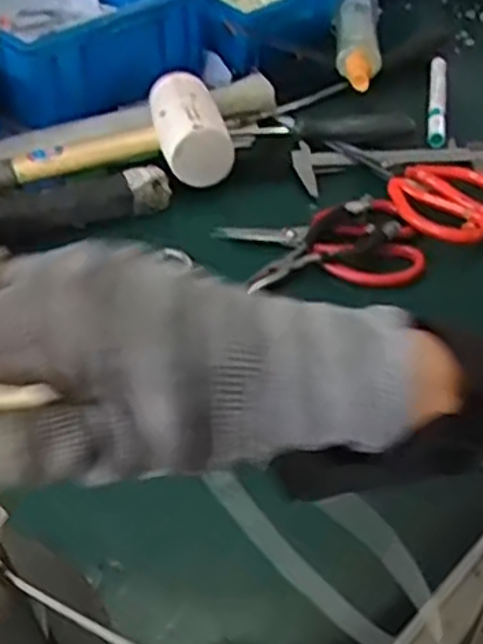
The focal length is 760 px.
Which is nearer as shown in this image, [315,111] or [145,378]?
[145,378]

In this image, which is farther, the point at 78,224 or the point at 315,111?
the point at 315,111

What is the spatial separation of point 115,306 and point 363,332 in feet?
0.246

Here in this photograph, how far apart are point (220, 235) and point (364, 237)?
0.110m

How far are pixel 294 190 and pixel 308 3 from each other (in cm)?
24.0

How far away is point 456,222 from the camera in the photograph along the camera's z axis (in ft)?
1.973

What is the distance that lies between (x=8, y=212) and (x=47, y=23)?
0.257 meters

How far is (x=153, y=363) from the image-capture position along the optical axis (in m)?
0.212

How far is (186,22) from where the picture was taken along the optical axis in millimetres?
724

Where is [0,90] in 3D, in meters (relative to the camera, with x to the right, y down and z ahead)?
(-0.202, -0.192, 0.706)

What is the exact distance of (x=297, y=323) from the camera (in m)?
0.234

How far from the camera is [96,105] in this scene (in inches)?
27.92

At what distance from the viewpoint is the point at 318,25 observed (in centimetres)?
79.6

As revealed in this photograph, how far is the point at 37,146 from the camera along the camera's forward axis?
0.648m

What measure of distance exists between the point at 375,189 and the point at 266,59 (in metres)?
0.189

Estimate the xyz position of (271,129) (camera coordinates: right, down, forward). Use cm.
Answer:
(2.9, -16.7, 70.7)

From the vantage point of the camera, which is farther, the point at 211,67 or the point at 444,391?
the point at 211,67

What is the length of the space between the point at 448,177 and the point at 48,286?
0.493 metres

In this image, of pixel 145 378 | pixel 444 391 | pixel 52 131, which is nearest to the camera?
pixel 145 378

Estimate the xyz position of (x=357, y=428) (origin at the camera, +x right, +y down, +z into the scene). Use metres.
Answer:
(0.036, 0.033, 0.230)

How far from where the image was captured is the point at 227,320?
0.224 meters

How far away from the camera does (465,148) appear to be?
68.1 centimetres

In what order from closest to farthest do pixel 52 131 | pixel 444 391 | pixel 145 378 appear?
pixel 145 378
pixel 444 391
pixel 52 131
